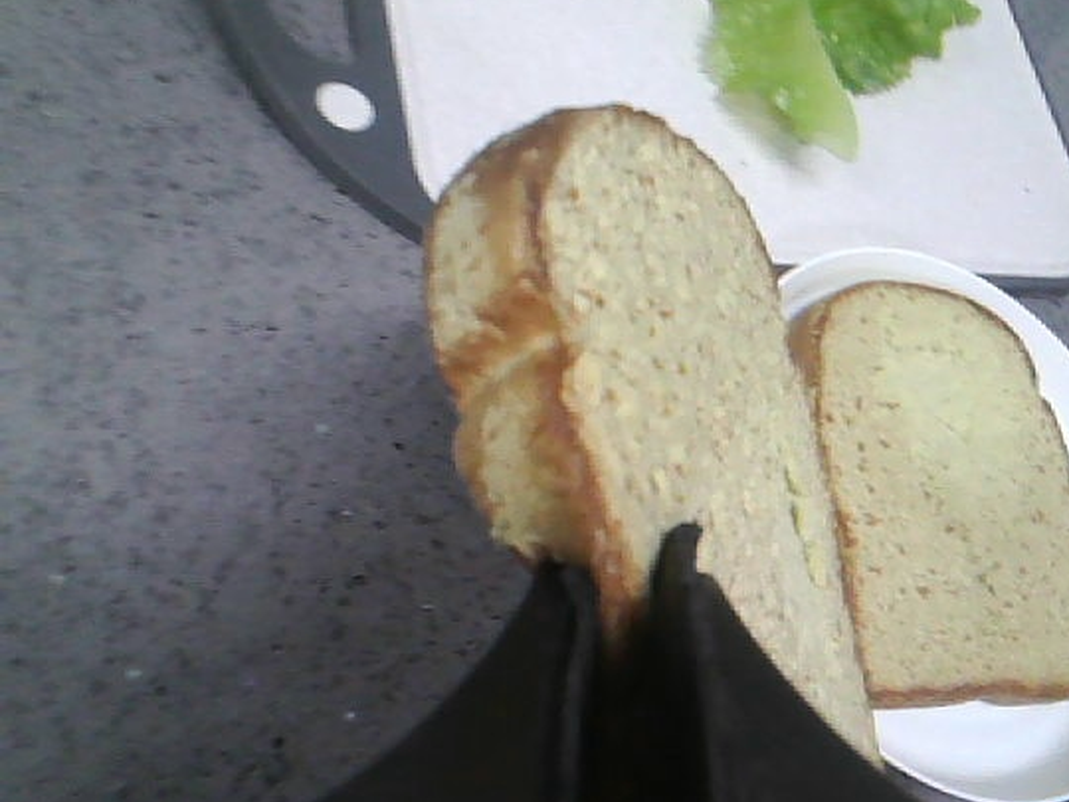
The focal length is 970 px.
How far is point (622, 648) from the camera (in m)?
0.112
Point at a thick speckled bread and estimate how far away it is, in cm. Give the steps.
Pixel: (978, 597)
Edges: (913, 286), (1005, 700)
Size in the image = sqrt((1005 - 913)^2 + (700 - 286)^2) = 424 px
Real size ≈ 14.0 cm
Distance from the camera = focal length * real size / size in the image = 970 * 14.0 / 424 = 32.0 cm
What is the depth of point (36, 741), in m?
0.204
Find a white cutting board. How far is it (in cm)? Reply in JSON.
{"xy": [961, 177], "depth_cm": 40.5}
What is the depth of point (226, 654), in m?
0.226
